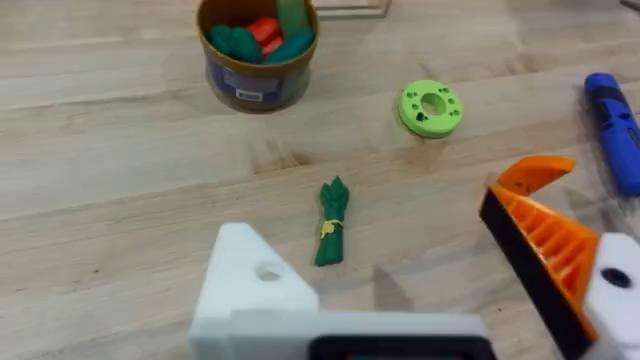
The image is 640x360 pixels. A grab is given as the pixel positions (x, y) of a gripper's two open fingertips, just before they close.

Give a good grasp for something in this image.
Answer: [[429, 112], [459, 133]]

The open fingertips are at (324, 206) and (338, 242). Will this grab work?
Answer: No

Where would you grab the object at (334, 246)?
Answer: [[311, 221], [350, 226]]

